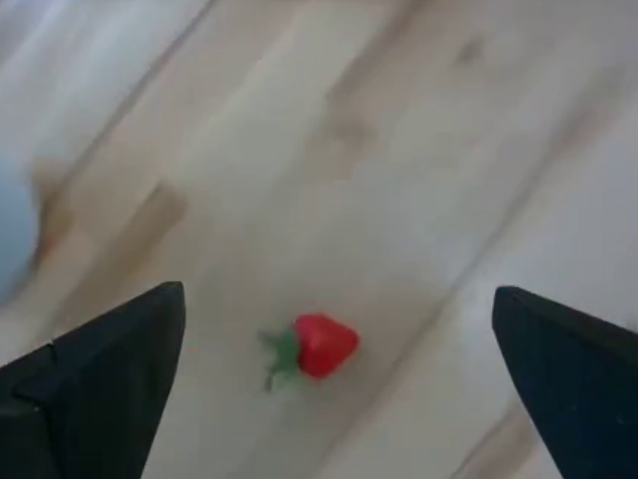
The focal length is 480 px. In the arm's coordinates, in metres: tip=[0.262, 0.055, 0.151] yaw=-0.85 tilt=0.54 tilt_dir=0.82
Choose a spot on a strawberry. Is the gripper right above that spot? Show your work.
Strawberry: pixel (317, 342)
Spot straight below the gripper: (335, 309)
Gap right in the picture: about -0.009 m
Gap up in the picture: about -0.016 m
Picture right, in the arm's axes = (cos(yaw), sin(yaw)) = (cos(-0.85), sin(-0.85)) = (0.660, -0.751)
Picture up, in the arm's axes = (-sin(yaw), cos(yaw)) = (0.751, 0.660)
Move = gap right * picture right + gap up * picture up = -0.009 * (0.660, -0.751) + (-0.016) * (0.751, 0.660) = (-0.018, -0.004) m
Goal = tip + move = (0.262, 0.055) + (-0.018, -0.004) = (0.244, 0.051) m
Length of the move = sqrt((-0.018)^2 + (-0.004)^2) = 0.018 m
Lined up (within 0.02 m)? 0.018 < 0.02, so yes
